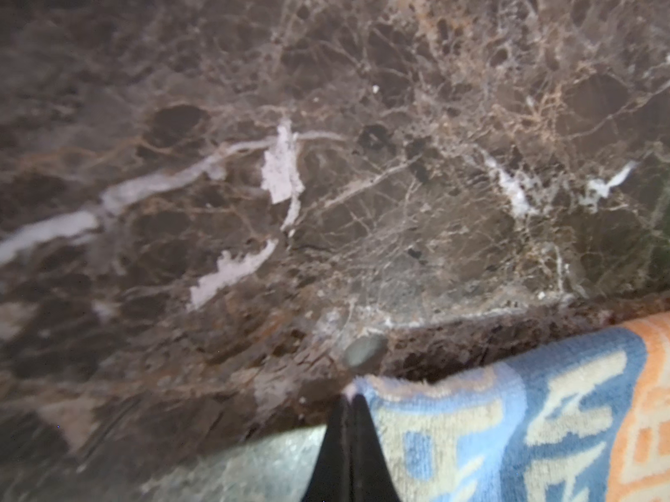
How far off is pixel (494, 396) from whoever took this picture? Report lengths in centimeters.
9.4 cm

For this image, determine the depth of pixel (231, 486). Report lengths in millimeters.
94 mm

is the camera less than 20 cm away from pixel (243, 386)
yes

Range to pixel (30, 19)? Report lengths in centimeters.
6.8 cm

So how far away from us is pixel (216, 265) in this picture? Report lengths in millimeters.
84 mm

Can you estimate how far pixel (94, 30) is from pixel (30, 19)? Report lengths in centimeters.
1.2 cm

